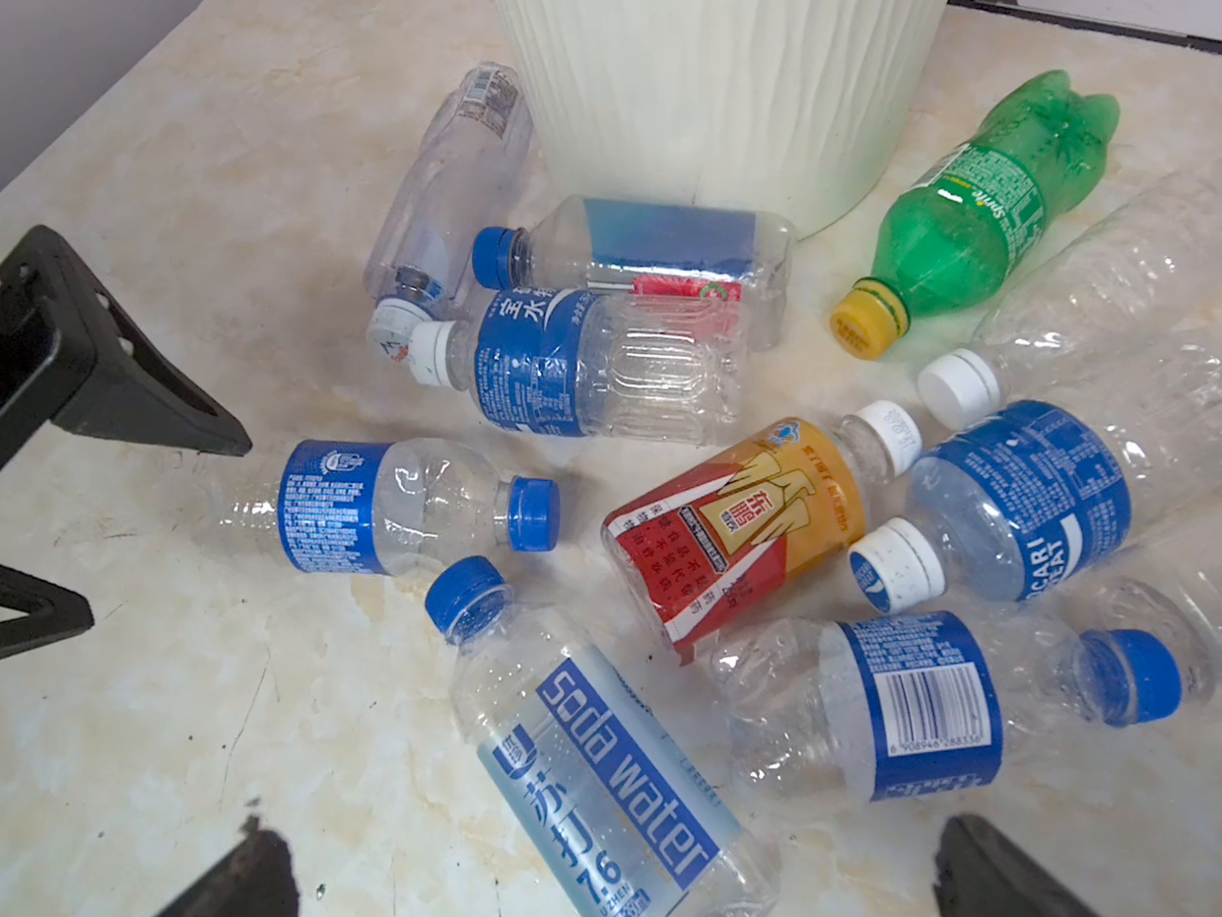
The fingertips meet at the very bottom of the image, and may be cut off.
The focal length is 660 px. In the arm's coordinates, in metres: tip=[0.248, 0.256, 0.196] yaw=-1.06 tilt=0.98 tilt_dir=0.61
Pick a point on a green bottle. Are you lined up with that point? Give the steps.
Green bottle: at (975, 214)
Where the gripper would land if lowered straight down: (667, 862)
Offset right in the image ≈ 0.148 m
Offset up in the image ≈ 0.236 m
Image right, in the arm's axes = (cos(yaw), sin(yaw)) = (cos(-1.06), sin(-1.06)) = (0.489, -0.872)
Image up, in the arm's axes = (-sin(yaw), cos(yaw)) = (0.872, 0.489)
Move = offset right × image right + offset up × image up = 0.148 × (0.489, -0.872) + 0.236 × (0.872, 0.489) = (0.278, -0.014) m
New position = tip + move = (0.248, 0.256) + (0.278, -0.014) = (0.526, 0.242) m
Length of the move = √(0.278² + (-0.014)²) = 0.278 m
Lined up (within 0.02 m)? 0.278 ≥ 0.02, so no
